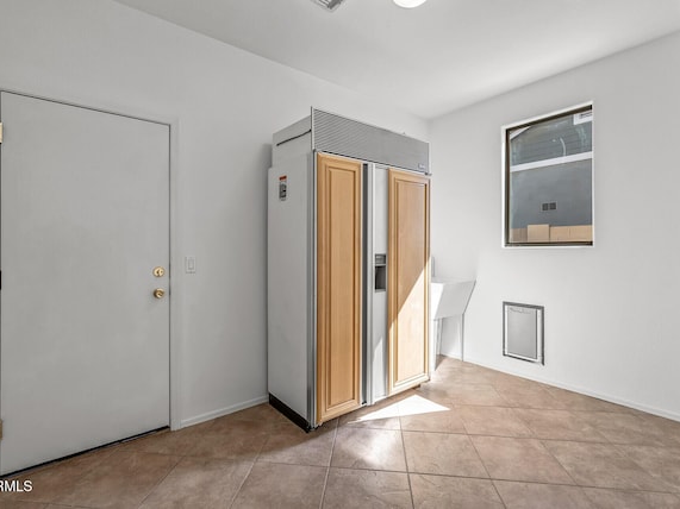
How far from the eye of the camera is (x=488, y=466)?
2122mm

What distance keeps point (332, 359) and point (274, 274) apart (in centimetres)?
76

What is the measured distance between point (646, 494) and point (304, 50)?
11.2ft

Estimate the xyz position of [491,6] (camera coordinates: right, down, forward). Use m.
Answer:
(0.94, -1.55, 2.33)

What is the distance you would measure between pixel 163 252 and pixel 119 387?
0.87 m

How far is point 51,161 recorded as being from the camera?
6.58ft

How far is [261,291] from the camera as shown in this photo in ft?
9.45

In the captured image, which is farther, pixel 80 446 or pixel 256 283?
pixel 256 283

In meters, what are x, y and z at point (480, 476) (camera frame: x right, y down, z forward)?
(0.76, 1.21, 2.03)

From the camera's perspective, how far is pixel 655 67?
276 cm

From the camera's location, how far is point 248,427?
8.26 feet

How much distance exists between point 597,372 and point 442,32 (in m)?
2.93

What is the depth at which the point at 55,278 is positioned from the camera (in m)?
2.03

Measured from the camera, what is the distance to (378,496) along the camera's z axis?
1854 mm

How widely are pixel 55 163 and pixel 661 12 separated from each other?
3830 mm

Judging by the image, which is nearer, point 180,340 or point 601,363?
point 180,340

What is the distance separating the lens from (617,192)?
2.95 m

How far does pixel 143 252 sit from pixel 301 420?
1.53 m

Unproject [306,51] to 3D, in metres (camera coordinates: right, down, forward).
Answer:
(-0.26, -1.56, 2.81)

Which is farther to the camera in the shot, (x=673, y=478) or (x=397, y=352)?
(x=397, y=352)

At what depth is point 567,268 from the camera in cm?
325
